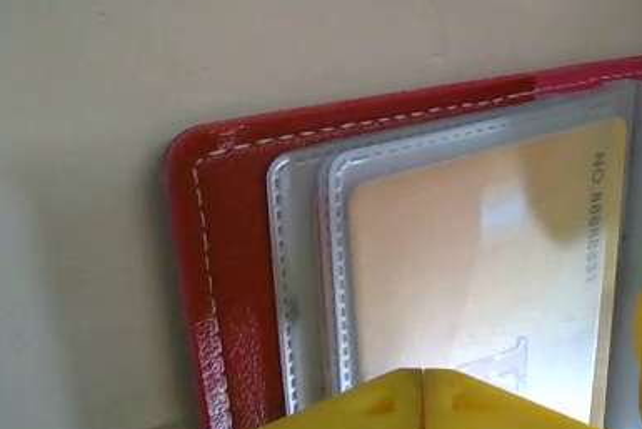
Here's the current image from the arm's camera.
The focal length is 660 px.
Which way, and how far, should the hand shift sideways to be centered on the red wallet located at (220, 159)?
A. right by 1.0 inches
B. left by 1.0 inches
B
